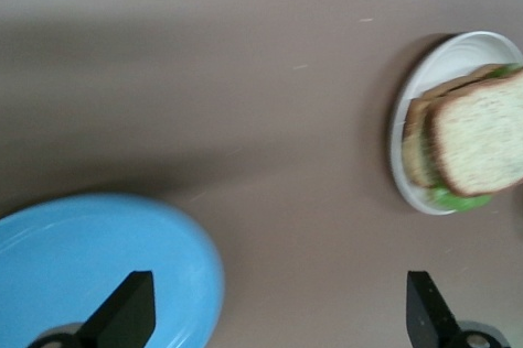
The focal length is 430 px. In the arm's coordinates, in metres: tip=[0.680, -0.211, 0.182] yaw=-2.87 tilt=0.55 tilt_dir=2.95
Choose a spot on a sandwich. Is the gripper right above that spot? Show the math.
Sandwich: at (493, 130)
Going straight down, the gripper lands at: (175, 134)
Error right in the picture: about 0.291 m
Error up in the picture: about -0.036 m
Picture right, in the arm's axes = (cos(yaw), sin(yaw)) = (cos(-2.87), sin(-2.87)) = (-0.963, -0.268)
Picture up, in the arm's axes = (-sin(yaw), cos(yaw)) = (0.268, -0.963)
Move = error right * picture right + error up * picture up = 0.291 * (-0.963, -0.268) + (-0.036) * (0.268, -0.963) = (-0.290, -0.043) m
Target = tip + move = (0.680, -0.211) + (-0.290, -0.043) = (0.390, -0.254) m
Length of the move = sqrt((-0.290)^2 + (-0.043)^2) = 0.293 m
Lined up (within 0.02 m)? 0.293 >= 0.02, so no
